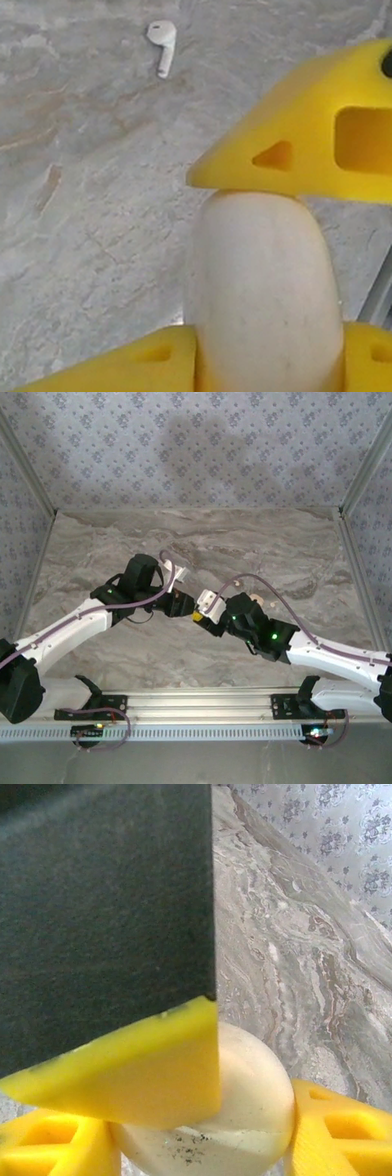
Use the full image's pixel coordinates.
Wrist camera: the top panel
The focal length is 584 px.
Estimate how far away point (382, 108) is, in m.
0.082
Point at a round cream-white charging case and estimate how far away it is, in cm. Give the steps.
Location: (266, 305)
Opposite edges: (198, 344), (343, 344)
Size in the image = 343 − 198 = 145 px
Real size ≈ 1.8 cm
Distance = focal length × real size ÷ size in the image = 584 × 1.8 ÷ 145 = 7.2 cm
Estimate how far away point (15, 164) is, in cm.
26.3
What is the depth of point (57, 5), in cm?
30.0
